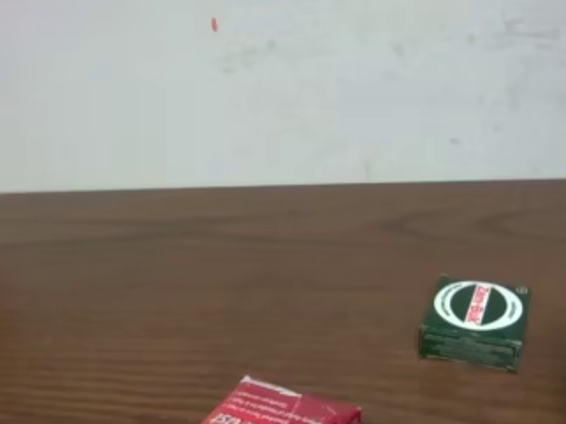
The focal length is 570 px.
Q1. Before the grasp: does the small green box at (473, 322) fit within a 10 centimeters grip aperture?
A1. Yes.

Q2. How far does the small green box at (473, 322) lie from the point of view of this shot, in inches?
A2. 14.0 inches from the camera.

